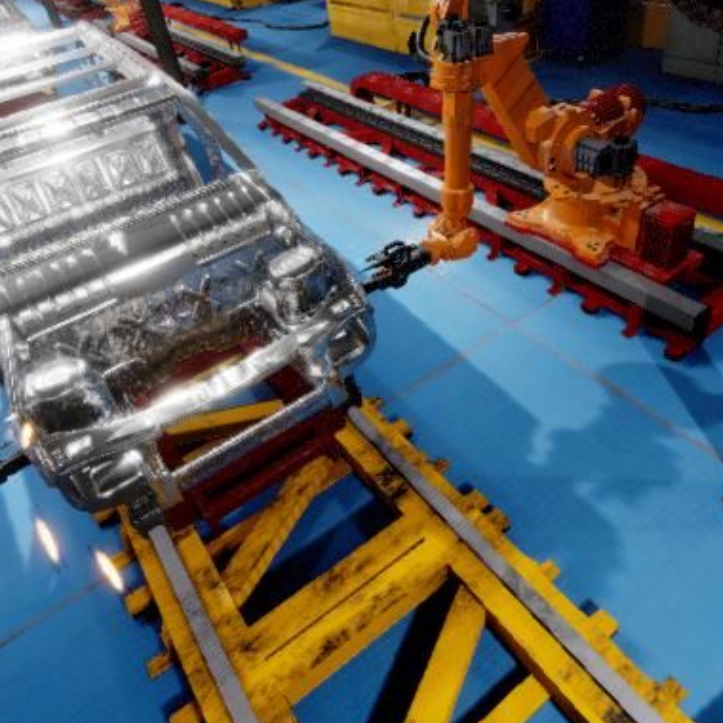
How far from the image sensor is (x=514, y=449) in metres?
3.51

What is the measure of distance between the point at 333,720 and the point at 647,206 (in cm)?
332

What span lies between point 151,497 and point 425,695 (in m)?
1.54

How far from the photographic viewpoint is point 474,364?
13.3 ft

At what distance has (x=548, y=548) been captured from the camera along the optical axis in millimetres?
3064

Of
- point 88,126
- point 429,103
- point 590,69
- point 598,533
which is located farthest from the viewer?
point 590,69

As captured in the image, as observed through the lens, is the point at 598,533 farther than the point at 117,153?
No

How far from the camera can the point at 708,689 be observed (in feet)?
8.34

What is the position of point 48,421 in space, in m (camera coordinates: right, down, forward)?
(-1.44, 0.26, 2.89)

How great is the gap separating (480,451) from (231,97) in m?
7.35

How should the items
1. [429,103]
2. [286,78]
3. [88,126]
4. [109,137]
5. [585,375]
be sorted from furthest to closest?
[286,78]
[429,103]
[109,137]
[585,375]
[88,126]

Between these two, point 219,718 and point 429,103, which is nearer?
point 219,718

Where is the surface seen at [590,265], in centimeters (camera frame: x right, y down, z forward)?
(152, -65, 396)

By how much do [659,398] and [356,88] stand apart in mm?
5176

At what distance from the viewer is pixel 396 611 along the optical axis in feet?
9.22

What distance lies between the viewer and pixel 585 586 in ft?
9.53

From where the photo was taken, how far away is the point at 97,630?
3132mm

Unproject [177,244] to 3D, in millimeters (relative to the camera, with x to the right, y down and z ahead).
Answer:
(-1004, -653, 3320)

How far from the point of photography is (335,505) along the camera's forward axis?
11.3ft

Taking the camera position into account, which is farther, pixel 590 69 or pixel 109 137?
pixel 590 69

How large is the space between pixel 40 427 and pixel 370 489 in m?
1.68

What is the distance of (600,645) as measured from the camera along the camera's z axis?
2512mm

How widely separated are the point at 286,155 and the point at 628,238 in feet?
14.3
